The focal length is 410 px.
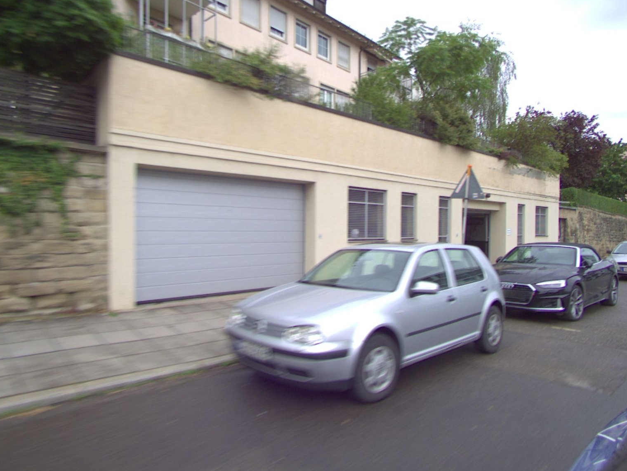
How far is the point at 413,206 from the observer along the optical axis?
13.1 m

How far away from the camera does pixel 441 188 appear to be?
13.9 meters

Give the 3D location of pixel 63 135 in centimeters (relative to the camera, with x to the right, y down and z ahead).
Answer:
(-419, -161, 655)

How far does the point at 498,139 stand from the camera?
19237 mm

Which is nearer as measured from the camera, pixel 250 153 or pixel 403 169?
pixel 250 153

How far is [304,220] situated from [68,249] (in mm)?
5410

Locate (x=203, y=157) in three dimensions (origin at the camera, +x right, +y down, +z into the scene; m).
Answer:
(-2.11, -1.43, 7.69)

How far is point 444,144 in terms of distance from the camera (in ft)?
45.7

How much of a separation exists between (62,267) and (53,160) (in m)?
1.59

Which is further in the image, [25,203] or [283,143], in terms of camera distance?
[283,143]

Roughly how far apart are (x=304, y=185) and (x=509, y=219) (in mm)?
11212

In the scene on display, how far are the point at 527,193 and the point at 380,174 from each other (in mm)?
10652

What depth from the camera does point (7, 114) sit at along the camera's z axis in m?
5.96

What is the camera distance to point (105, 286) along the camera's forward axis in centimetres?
650

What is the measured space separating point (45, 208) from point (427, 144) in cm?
1080

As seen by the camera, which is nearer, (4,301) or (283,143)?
(4,301)

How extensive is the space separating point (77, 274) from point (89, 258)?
0.30m

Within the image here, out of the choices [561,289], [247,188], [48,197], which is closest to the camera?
[48,197]

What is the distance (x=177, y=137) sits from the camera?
24.0 feet

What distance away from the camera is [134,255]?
7.25 m

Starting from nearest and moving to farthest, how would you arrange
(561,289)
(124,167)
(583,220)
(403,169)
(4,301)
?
1. (4,301)
2. (124,167)
3. (561,289)
4. (403,169)
5. (583,220)

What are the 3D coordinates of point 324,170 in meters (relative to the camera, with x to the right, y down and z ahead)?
(0.24, -1.53, 10.00)

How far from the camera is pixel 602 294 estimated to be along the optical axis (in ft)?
29.3
